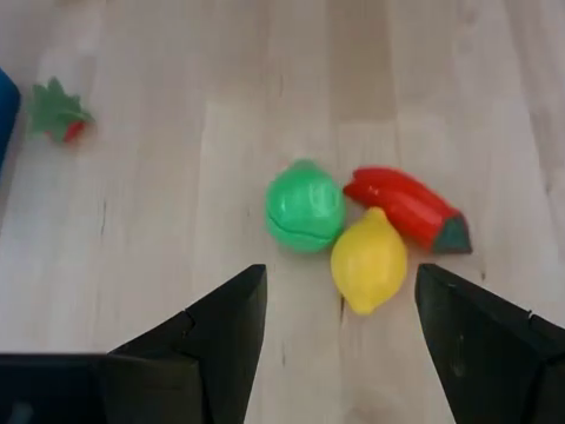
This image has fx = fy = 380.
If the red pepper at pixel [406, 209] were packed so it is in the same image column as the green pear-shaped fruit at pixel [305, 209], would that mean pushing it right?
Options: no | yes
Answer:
no
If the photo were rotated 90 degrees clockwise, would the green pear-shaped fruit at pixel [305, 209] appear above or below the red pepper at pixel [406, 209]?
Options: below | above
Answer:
above
